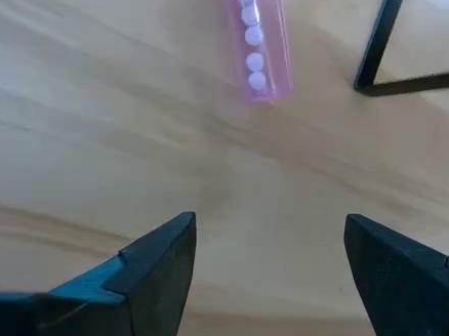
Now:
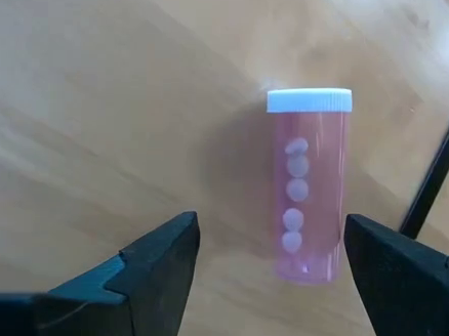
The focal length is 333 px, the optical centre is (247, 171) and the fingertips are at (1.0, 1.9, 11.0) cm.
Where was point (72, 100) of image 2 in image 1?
out of view
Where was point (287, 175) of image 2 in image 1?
[243, 25]
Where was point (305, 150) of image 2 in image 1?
[255, 0]
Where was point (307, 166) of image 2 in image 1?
[258, 14]
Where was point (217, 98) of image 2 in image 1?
out of view
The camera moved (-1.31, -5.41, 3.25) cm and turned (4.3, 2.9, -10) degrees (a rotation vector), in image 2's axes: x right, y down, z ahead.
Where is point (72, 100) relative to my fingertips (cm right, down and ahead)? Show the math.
In image 1: out of view, so can't triangulate
Depth by eye ≈ 9.1 cm
Right of the camera = (x − centre x) × depth ÷ focal length = (72 − 247) × 9.1 ÷ 333 = -4.8 cm
Down from the camera = (y − centre y) × depth ÷ focal length = (100 − 171) × 9.1 ÷ 333 = -1.9 cm
Offset = (right, down, depth) − fingertips = (-4.8, -1.9, 9.1) − (1.0, 1.9, 11.0) = (-5.8, -3.8, -1.9) cm
Is that point where the fingertips would close? no
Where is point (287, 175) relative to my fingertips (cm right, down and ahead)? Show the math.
In image 1: (243, 25)
Lens distortion: small
Corrected for the turn = (243, 25) rotated by (-4.3, -2.9, 10) degrees = (249, 54)
Parallax in y = 54 − 175 = -121 px
Pixels from centre = 54 − 171 = -117 px
Depth = (focal length × move down − pixels from centre × move ahead) ÷ parallax = (333 × (-5.41) − (-117) × 3.25) ÷ (-121) = (-1801.53 − (-380.25)) ÷ (-121) = -1421.28 ÷ (-121) = 11.7 cm
Right of the camera = (x − centre x) × depth ÷ focal length = (287 − 247) × 11.7 ÷ 333 = 1.4 cm
Down from the camera = (y − centre y) × depth ÷ focal length = (175 − 171) × 11.7 ÷ 333 = 0.1 cm
Offset = (right, down, depth) − fingertips = (1.4, 0.1, 11.7) − (1.0, 1.9, 11.0) = (0.4, -1.8, 0.7) cm
Is that point where the fingertips would close? maybe
